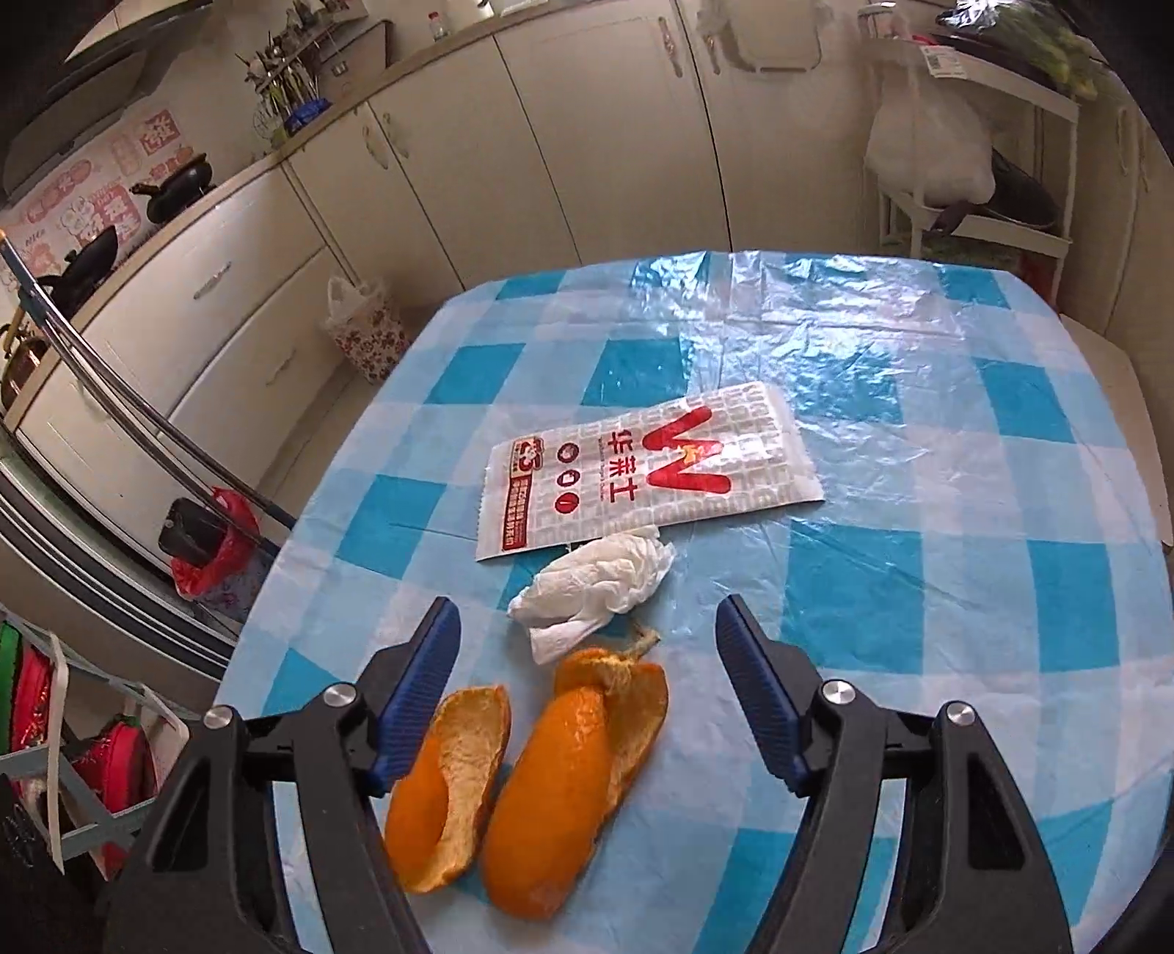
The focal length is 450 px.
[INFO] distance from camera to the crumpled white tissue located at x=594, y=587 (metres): 0.15
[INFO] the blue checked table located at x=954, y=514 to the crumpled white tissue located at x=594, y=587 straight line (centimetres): 14
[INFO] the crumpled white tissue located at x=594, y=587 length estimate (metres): 0.06
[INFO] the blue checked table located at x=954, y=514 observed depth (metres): 0.13
